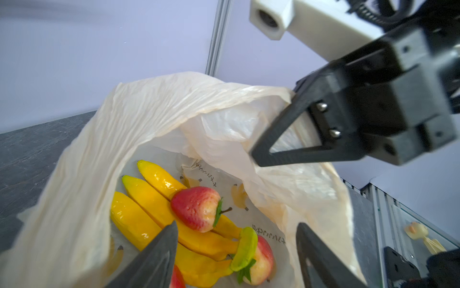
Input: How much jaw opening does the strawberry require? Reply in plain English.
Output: In reality, the strawberry is 2.9in wide.
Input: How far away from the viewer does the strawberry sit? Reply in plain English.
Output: The camera sees the strawberry at a depth of 8.8in.
